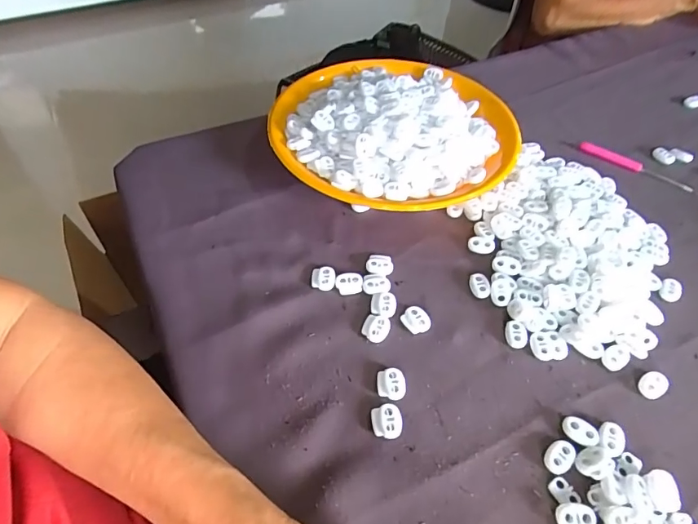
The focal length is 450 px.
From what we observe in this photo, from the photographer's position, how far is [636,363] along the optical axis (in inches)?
13.07

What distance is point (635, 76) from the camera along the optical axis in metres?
0.615

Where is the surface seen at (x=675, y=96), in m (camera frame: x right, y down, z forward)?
(0.421, -0.213, 0.587)

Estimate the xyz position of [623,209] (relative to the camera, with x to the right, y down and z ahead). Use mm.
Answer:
(258, -49, 428)

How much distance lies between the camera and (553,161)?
476mm

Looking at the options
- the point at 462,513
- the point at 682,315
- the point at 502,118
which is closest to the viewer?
the point at 462,513

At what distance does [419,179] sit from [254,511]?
11.36 inches

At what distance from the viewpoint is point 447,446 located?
0.291 metres

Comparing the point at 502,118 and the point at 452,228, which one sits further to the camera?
the point at 502,118

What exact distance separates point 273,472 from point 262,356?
80 mm

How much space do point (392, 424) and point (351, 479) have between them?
0.141 feet

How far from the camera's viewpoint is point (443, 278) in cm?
37.8

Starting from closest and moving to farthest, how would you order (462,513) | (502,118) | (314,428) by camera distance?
(462,513)
(314,428)
(502,118)

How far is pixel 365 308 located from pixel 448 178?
0.145 metres

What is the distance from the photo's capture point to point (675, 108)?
22.78 inches

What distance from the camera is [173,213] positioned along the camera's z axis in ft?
1.363

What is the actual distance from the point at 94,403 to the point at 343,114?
0.318m

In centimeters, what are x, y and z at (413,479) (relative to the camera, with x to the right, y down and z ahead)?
(3.9, 13.2, 27.7)

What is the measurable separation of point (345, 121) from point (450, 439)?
0.931 ft

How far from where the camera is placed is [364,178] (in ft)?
1.308

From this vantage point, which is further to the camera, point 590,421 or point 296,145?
point 296,145

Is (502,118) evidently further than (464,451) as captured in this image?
Yes

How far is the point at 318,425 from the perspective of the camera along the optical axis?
29.6 cm
